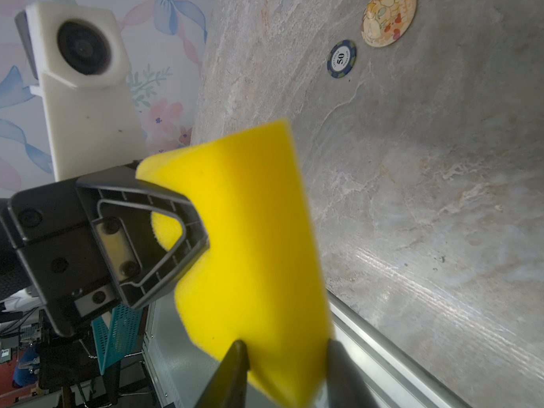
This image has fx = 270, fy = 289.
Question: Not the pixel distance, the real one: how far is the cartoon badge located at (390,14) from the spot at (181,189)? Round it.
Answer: Best guess: 29 cm.

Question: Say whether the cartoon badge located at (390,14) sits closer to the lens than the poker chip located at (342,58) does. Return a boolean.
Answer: true

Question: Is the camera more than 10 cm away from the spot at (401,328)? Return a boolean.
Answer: true

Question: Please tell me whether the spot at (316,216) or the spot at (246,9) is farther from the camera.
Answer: The more distant is the spot at (246,9).

